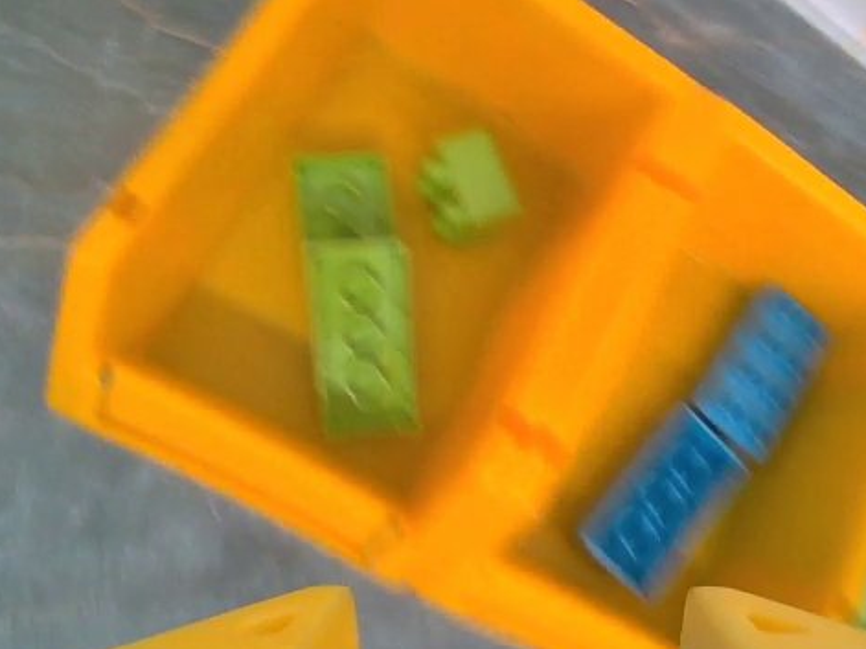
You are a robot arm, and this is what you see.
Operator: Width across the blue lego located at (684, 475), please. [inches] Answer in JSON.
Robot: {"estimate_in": 1.4}
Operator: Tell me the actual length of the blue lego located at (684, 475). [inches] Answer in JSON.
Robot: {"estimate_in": 2.5}
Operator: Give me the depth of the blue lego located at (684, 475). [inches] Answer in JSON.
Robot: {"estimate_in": 10.6}
